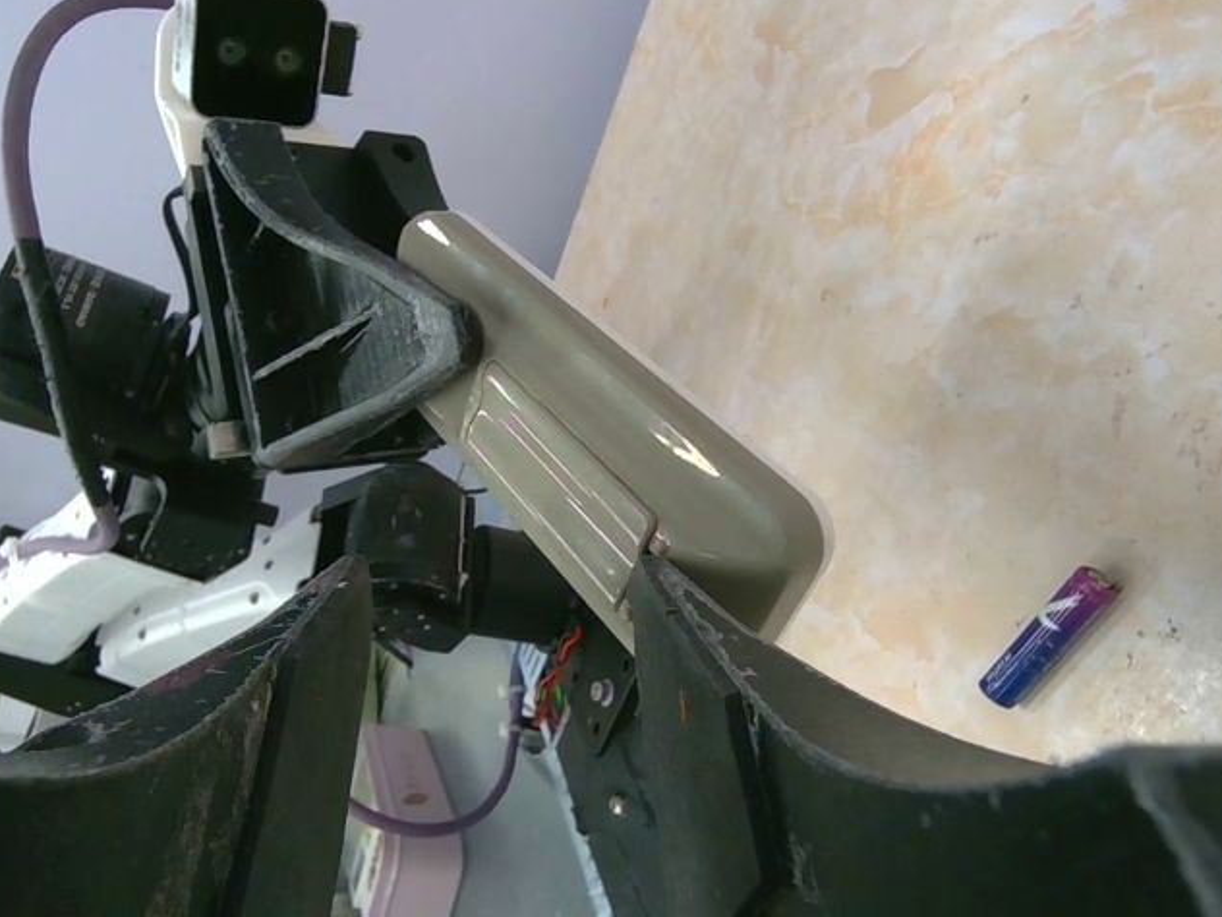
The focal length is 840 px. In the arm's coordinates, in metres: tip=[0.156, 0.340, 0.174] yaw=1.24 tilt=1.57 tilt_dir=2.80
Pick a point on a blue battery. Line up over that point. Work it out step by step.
Blue battery: at (1062, 621)
Going straight down, the gripper lands at: (1128, 715)
Offset right in the image ≈ 0.001 m
Offset up in the image ≈ 0.022 m
Image right, in the arm's axes = (cos(yaw), sin(yaw)) = (cos(1.24), sin(1.24)) = (0.325, 0.946)
Image up, in the arm's axes = (-sin(yaw), cos(yaw)) = (-0.946, 0.325)
Move = offset right × image right + offset up × image up = 0.001 × (0.325, 0.946) + 0.022 × (-0.946, 0.325) = (-0.020, 0.008) m
Goal = tip + move = (0.156, 0.340) + (-0.020, 0.008) = (0.136, 0.348) m
Distance to move = √((-0.020)² + 0.008²) = 0.022 m
Lined up to begin with (within 0.02 m)? 0.022 ≥ 0.02, so no
